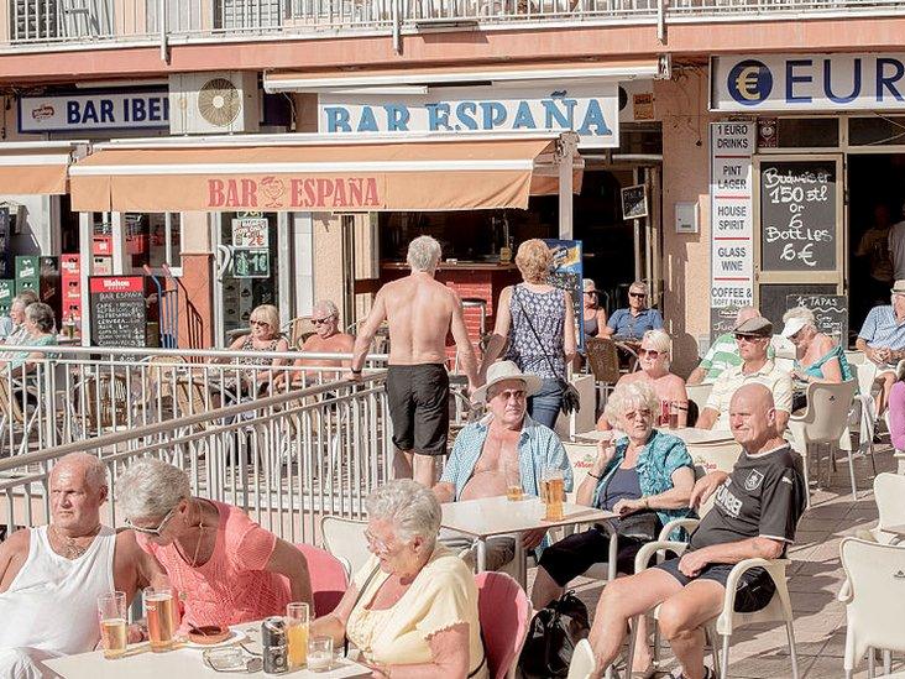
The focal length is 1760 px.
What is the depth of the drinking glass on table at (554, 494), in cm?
780.1
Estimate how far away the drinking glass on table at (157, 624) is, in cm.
589.1
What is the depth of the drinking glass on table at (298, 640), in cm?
563.7
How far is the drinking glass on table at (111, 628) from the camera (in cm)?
584.0
